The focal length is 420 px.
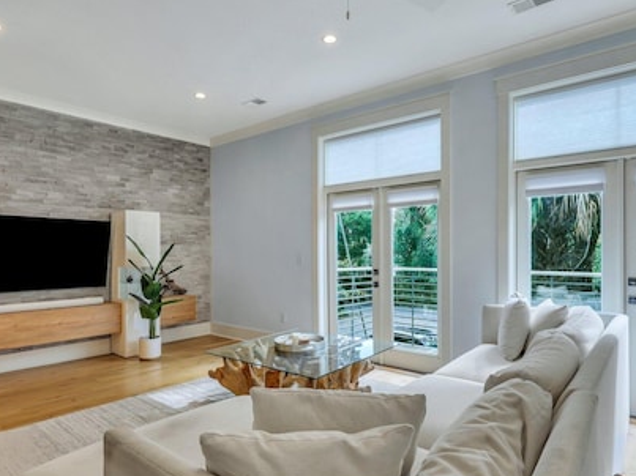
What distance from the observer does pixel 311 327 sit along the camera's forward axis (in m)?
4.96

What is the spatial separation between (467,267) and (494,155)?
1009mm

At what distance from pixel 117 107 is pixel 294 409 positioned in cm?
476

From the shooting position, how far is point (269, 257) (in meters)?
5.50

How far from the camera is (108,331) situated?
477 centimetres

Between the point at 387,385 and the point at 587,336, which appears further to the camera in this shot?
the point at 387,385

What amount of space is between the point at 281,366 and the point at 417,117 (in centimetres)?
285

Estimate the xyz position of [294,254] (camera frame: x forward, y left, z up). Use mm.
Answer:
(5229, 304, -215)

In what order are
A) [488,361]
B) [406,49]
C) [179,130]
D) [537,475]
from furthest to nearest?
1. [179,130]
2. [406,49]
3. [488,361]
4. [537,475]

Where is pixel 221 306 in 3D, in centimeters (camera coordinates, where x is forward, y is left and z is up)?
(608, 142, -102)

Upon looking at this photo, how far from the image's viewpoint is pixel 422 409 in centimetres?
114

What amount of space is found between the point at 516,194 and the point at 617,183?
71cm

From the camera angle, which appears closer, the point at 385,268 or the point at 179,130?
the point at 385,268

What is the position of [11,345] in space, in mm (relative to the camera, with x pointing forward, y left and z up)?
(4040, 3030, -1072)

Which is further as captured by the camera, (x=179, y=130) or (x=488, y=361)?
(x=179, y=130)

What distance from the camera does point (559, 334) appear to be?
1.86 metres

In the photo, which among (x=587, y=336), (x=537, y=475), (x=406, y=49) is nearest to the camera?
(x=537, y=475)

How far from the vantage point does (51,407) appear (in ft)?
10.8

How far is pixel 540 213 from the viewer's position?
11.8 feet

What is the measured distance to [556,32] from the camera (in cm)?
332

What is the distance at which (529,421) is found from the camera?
118 centimetres

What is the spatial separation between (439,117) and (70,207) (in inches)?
164

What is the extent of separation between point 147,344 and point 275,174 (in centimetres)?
259
